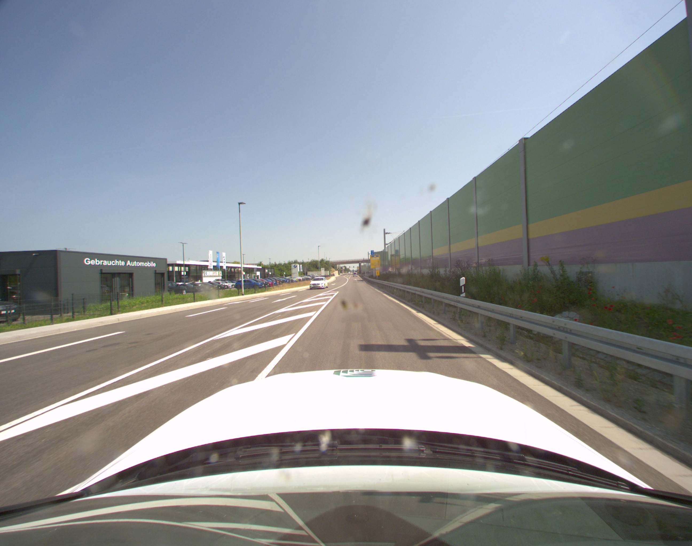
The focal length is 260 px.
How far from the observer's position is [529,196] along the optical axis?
9.26 meters

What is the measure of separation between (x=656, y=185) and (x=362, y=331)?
7050mm

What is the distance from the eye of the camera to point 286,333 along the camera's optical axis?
6.59 metres

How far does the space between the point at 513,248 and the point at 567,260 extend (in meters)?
2.56

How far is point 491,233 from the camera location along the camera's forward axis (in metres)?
11.8

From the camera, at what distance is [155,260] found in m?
24.8

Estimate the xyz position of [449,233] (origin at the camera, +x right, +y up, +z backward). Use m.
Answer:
(6.42, 2.42, -16.90)

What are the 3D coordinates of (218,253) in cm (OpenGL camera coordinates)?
(-2899, 400, -5681)

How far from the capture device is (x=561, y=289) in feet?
24.8

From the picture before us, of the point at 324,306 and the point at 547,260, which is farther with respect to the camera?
the point at 324,306

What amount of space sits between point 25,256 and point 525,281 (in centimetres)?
2765

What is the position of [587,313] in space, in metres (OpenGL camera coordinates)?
(5.59, -0.99, -6.12)

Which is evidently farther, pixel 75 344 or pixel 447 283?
pixel 447 283

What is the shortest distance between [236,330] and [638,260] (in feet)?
32.8

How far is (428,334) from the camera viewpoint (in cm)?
632

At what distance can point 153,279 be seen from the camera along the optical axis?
24.4 m

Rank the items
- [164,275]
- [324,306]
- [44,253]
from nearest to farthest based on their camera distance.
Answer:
1. [324,306]
2. [44,253]
3. [164,275]

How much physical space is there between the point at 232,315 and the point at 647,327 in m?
11.9

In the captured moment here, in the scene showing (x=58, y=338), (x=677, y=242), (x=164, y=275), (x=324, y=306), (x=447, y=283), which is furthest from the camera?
(x=164, y=275)

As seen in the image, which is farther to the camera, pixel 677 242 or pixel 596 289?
pixel 596 289

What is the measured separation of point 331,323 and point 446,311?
4.47 metres

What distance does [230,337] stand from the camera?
6.63m

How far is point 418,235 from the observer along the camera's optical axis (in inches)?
968
